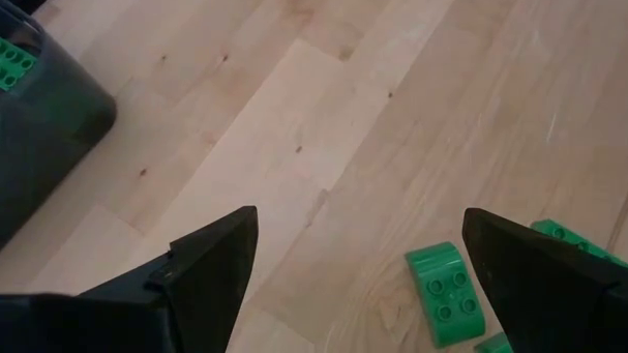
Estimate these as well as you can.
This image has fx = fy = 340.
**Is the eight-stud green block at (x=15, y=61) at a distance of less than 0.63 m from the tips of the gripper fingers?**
Yes.

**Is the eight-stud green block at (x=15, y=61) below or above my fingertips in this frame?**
Above.

